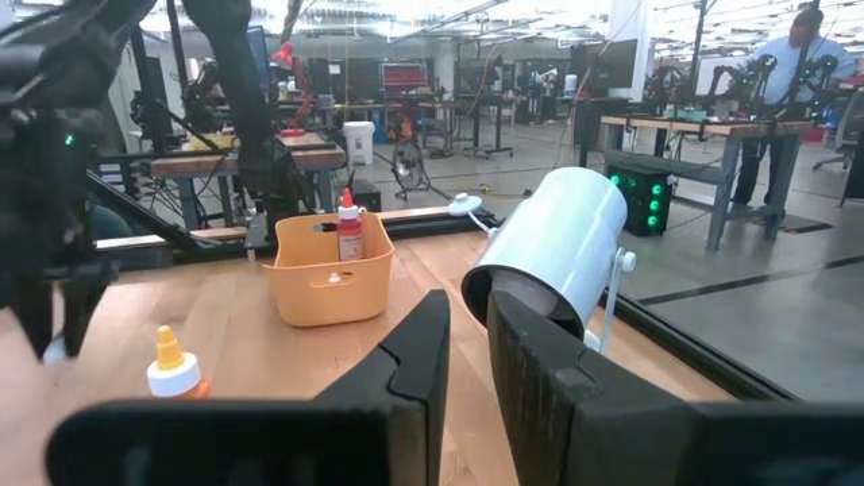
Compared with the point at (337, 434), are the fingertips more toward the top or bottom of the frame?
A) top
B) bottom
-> A
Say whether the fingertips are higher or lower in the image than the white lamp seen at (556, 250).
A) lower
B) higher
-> A
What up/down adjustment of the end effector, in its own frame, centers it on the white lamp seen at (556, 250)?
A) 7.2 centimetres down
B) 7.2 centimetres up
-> A
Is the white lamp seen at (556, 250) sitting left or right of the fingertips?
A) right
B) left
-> A
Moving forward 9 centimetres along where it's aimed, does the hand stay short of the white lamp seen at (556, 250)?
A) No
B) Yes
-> B
